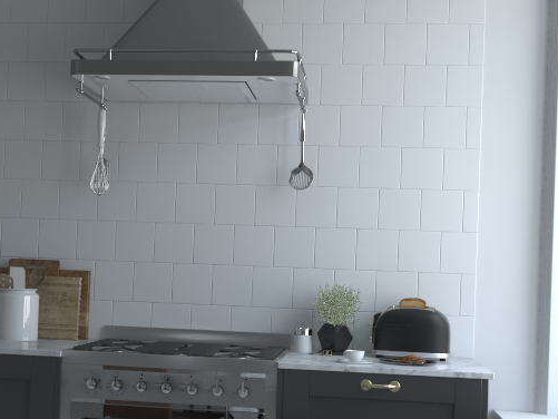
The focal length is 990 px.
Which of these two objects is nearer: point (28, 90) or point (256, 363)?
point (256, 363)

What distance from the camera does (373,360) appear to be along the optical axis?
3.65 metres

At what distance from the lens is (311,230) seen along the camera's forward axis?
404 cm

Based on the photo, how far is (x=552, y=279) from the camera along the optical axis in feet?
12.7

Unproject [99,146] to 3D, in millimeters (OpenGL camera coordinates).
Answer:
(-732, 257, -4012)

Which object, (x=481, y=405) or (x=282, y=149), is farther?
(x=282, y=149)

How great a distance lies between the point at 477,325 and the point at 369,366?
0.73 metres

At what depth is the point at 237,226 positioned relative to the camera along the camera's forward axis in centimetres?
407

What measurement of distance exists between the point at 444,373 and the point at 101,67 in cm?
163

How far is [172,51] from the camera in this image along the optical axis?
3570 mm

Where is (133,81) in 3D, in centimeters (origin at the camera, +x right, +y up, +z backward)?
(-54, 47, -368)

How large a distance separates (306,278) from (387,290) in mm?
326

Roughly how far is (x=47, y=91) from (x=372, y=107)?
137 centimetres

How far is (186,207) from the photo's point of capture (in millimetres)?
4091

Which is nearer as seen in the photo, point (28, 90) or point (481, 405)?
point (481, 405)

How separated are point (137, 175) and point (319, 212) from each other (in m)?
0.77

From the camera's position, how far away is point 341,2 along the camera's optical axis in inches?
161

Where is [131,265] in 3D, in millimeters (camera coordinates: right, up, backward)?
(-615, -235, -4095)

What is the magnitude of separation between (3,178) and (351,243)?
4.92 ft

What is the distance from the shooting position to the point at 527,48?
4025 millimetres

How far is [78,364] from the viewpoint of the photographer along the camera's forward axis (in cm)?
347
